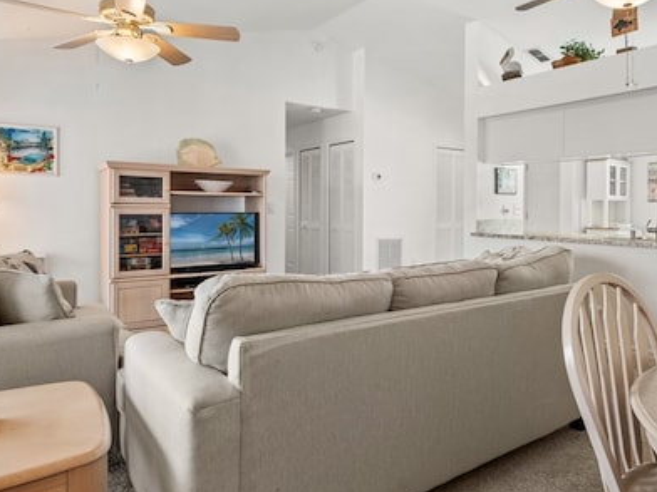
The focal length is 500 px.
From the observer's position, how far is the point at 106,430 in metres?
1.45

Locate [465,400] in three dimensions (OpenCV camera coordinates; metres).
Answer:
(0.53, 0.59, 1.92)

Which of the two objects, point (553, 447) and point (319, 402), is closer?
point (319, 402)

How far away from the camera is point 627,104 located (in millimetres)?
3528

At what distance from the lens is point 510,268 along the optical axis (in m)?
2.22

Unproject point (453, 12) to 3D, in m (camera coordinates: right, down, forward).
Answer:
(1.24, -2.33, 4.74)

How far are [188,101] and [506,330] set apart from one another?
4.19m

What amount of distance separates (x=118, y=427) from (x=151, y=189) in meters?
2.69

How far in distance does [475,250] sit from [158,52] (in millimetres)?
3060

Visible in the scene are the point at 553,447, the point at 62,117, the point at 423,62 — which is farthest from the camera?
the point at 423,62

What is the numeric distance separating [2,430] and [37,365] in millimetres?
667

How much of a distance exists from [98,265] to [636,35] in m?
5.77

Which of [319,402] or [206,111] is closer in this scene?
[319,402]

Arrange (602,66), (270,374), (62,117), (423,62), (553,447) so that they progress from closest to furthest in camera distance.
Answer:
1. (270,374)
2. (553,447)
3. (602,66)
4. (62,117)
5. (423,62)

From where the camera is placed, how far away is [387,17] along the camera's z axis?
16.8ft

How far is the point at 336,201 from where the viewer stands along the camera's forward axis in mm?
6555

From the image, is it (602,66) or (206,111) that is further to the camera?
(206,111)

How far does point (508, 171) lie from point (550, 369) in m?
4.34

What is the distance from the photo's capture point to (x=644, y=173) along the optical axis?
6.56 metres

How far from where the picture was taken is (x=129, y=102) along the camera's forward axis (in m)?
4.81

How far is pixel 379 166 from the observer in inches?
242

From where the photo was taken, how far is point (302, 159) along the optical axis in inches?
284

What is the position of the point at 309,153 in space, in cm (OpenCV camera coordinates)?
(-26, -133, 706)
